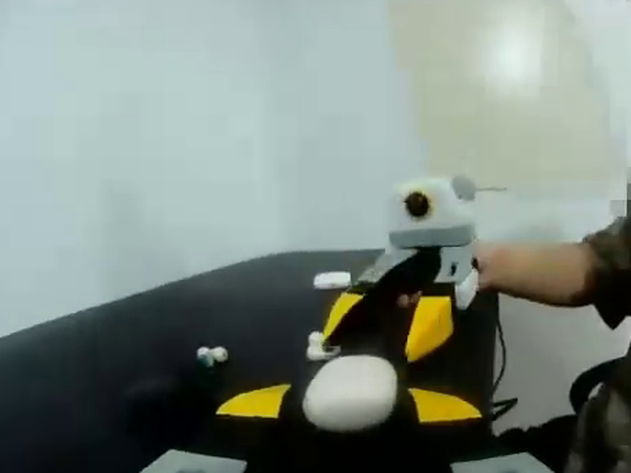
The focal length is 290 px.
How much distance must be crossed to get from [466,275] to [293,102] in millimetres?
927

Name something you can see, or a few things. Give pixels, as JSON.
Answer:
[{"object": "dark olive sleeve", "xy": [624, 277]}]

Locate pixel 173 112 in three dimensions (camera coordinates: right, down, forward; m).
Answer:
(-0.407, -0.350, 0.701)

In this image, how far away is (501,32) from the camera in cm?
55.5

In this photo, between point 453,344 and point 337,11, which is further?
point 337,11

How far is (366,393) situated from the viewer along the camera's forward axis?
10.1 cm

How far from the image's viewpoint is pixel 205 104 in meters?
0.790

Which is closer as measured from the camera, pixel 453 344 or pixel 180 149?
pixel 453 344

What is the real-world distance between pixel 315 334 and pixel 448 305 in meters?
0.119

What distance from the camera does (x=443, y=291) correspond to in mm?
181

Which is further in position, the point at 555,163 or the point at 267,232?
the point at 267,232

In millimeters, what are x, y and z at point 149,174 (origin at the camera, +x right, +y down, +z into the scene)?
(-430, -164, 658)

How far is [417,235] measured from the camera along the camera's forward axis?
25.1 cm

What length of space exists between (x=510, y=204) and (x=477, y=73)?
15.04 inches

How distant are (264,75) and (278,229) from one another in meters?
0.597

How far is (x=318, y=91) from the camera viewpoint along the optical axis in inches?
35.36

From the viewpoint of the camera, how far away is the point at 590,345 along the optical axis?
50.5 centimetres

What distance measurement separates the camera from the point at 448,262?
0.711 ft
